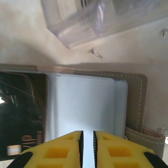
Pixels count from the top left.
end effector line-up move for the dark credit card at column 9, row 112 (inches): 2.7 left; 0.0 up
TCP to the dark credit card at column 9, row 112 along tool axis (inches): 1.0
